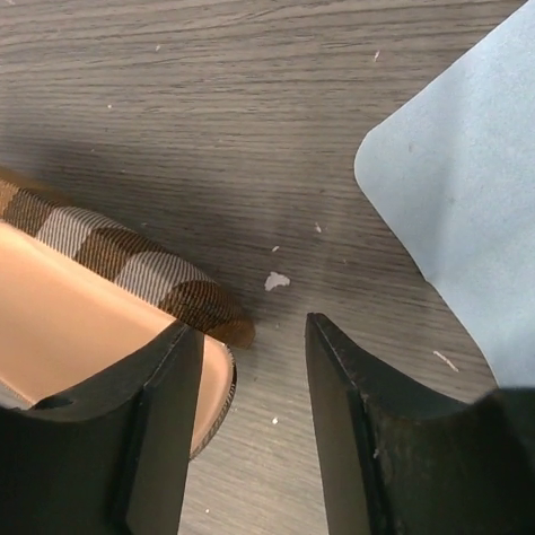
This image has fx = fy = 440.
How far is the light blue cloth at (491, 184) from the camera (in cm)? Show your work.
Actual span ≈ 9.7 cm
Edges: (491, 33), (491, 367)
Span in the image = 367 − 33 = 334 px
Distance from the camera = focal length × actual span ÷ span in the image = 440 × 9.7 ÷ 334 = 12.8 cm
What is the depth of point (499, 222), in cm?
12.8
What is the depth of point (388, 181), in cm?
13.8
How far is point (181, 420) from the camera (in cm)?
10.3
